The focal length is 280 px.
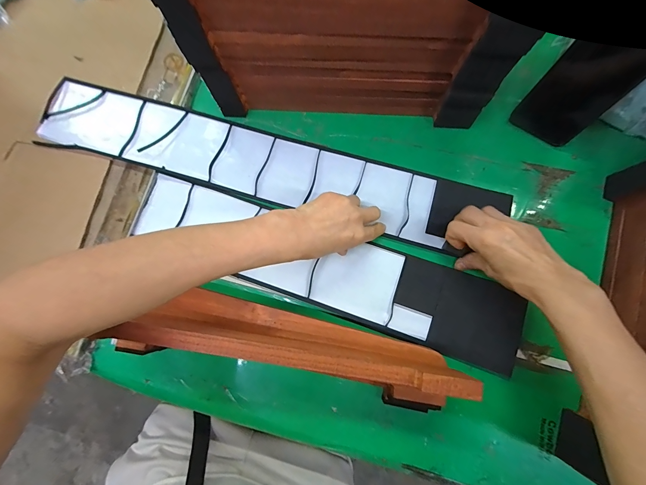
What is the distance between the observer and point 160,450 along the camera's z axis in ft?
1.328

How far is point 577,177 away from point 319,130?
0.347m

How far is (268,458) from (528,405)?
356mm

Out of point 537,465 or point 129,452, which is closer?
point 537,465

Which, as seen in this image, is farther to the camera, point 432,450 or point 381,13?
point 432,450

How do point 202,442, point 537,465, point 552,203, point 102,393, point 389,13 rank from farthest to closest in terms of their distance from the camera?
point 102,393 > point 202,442 > point 552,203 > point 537,465 > point 389,13

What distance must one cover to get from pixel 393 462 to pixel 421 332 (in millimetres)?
144

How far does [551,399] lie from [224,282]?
40.1cm

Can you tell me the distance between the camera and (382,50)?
0.298 meters

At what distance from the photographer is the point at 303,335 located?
29.5 cm

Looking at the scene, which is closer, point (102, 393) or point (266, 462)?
point (266, 462)

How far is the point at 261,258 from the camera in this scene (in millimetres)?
234

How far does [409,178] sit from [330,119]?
13.9 centimetres

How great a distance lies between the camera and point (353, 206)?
0.289 metres

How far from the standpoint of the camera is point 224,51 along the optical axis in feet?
1.013

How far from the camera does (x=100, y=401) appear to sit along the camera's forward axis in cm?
98.3

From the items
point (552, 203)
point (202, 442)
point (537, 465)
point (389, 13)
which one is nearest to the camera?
point (389, 13)

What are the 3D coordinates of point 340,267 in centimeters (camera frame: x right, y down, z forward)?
(2.2, 3.2, 35.1)

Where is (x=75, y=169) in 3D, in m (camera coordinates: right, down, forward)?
(-0.335, -0.098, 0.379)

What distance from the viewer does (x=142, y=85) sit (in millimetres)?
413

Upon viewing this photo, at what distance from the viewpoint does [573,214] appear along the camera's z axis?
14.14 inches

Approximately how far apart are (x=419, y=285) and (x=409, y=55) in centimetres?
25.8

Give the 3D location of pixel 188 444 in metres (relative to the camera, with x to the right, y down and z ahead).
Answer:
(-0.196, 0.295, 0.408)
